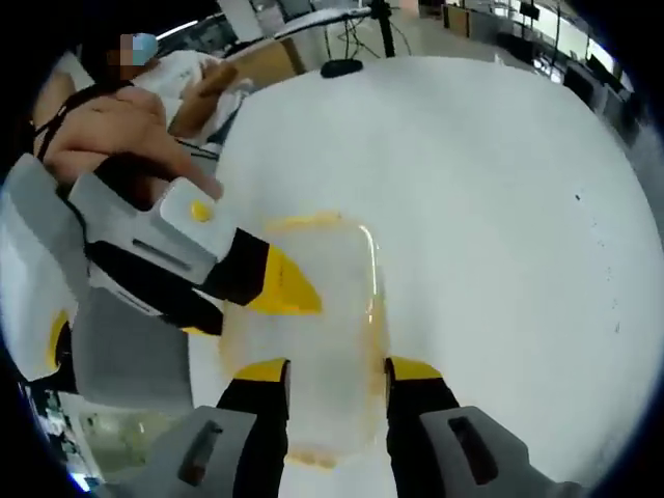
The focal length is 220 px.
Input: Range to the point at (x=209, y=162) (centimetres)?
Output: The camera is 35.3 centimetres from the point at (x=209, y=162).
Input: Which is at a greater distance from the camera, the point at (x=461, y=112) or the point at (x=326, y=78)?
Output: The point at (x=326, y=78), by depth.
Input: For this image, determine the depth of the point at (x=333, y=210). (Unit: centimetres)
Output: Roughly 24.7 centimetres from the viewpoint.
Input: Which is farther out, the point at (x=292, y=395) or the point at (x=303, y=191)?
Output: The more distant is the point at (x=303, y=191).
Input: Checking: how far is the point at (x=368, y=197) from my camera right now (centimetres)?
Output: Roughly 24.1 centimetres.
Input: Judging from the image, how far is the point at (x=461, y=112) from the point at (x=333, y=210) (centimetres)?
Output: Best guess: 28.3 centimetres.
